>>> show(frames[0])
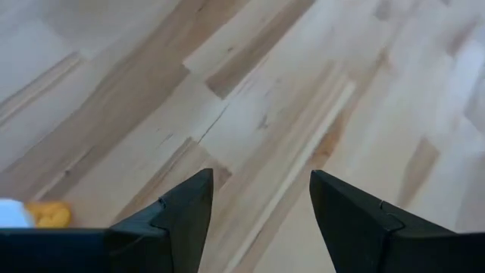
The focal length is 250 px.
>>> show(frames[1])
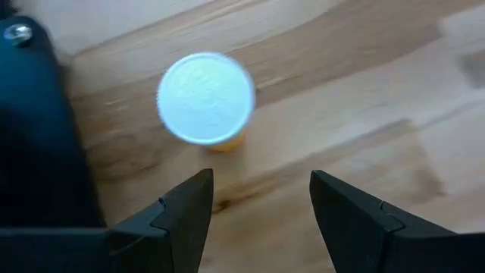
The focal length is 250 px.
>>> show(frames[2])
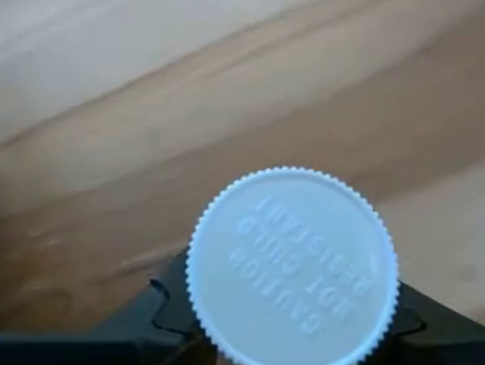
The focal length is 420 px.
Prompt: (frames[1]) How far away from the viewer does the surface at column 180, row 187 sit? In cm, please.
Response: From the lens, the surface at column 180, row 187 is about 8.3 cm away.

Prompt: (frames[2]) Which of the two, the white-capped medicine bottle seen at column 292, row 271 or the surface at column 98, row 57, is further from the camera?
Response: From the camera's viewpoint, the farther of the white-capped medicine bottle seen at column 292, row 271 and the surface at column 98, row 57 is the surface at column 98, row 57.

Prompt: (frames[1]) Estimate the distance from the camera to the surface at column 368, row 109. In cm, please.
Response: The camera sees the surface at column 368, row 109 at a depth of 13.4 cm.

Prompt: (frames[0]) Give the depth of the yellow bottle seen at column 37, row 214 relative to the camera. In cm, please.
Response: The yellow bottle seen at column 37, row 214 lies at roughly 14.6 cm from the camera.

